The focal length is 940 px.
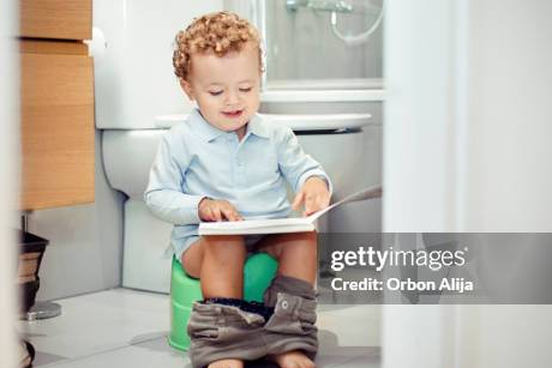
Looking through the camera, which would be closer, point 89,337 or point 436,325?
point 436,325

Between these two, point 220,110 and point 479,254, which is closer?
point 479,254

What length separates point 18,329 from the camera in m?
1.82

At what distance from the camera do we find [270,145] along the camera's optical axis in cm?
173

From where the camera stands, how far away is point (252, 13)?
2696mm

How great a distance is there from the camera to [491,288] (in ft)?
3.62

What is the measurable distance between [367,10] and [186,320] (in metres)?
1.56

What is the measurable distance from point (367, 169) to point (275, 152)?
60 centimetres

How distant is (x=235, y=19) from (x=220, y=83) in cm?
13

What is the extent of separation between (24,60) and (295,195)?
556 mm

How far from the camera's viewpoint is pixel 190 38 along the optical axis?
169 centimetres

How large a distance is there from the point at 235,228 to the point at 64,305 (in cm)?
74

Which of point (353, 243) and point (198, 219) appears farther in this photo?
point (353, 243)

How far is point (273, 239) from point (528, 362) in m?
0.58

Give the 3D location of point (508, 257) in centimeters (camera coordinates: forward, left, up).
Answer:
(116, -29, -9)

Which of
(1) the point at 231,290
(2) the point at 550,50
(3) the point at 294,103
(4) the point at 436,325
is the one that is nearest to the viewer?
(4) the point at 436,325

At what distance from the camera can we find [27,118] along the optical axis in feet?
5.17

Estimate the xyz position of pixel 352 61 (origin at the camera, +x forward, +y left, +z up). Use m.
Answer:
(2.90, -0.24, 0.38)

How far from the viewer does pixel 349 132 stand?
2043mm

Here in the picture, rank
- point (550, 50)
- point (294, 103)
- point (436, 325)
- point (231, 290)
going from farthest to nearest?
point (294, 103)
point (231, 290)
point (550, 50)
point (436, 325)

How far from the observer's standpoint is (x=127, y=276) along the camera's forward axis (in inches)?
90.0

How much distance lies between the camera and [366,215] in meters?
2.38

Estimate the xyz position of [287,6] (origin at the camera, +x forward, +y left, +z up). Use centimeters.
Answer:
(281, -3, 53)
